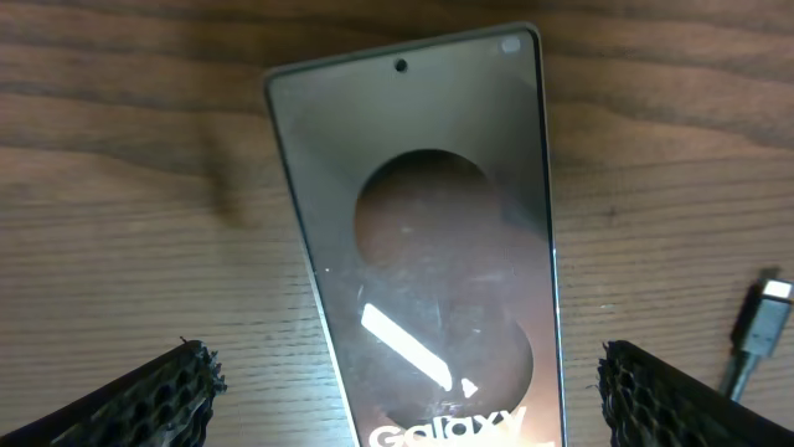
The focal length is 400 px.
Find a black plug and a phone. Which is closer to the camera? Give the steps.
Black plug: at (764, 312), depth ≈ 14.9 cm
Phone: at (410, 122), depth ≈ 11.3 cm
Depths: 11.3 < 14.9
Answer: phone
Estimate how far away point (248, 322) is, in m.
0.137
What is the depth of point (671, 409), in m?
0.067
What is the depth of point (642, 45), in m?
0.121
